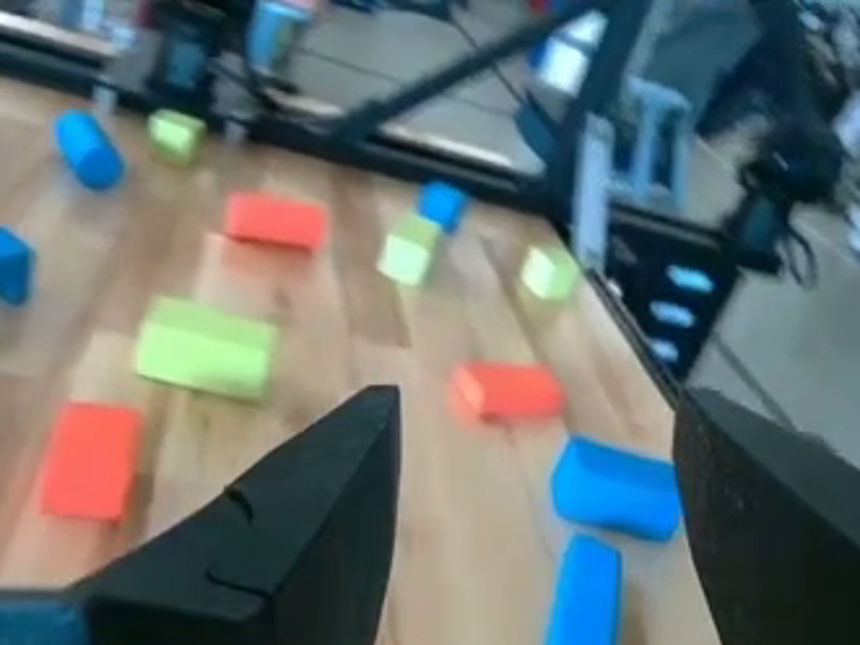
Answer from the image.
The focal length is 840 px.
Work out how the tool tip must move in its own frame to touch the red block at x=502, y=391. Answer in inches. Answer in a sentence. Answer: Measured from the fingertips in the gripper's frame, the red block at x=502, y=391 lies 0.2 inches right, 6.7 inches down and 13.4 inches forward.
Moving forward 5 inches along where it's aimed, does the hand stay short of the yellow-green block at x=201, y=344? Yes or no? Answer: Yes.
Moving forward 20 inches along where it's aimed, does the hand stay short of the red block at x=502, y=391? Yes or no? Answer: No.
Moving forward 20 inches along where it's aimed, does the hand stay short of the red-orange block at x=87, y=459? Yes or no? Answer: No.
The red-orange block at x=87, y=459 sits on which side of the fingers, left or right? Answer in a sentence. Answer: Measured against the claw, the red-orange block at x=87, y=459 lies left.
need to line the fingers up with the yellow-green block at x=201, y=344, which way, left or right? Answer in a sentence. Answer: To grasp the yellow-green block at x=201, y=344, the jaws have to slide left.
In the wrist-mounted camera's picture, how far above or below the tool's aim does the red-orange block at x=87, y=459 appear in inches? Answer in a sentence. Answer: The end-effector-frame vertical offset from the gripper line to the red-orange block at x=87, y=459 comes out to 4.4 inches down.
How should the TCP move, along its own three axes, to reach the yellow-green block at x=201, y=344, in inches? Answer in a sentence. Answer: Measured from the fingertips in the end effector's frame, the yellow-green block at x=201, y=344 lies 5.6 inches left, 4.3 inches down and 10.7 inches forward.
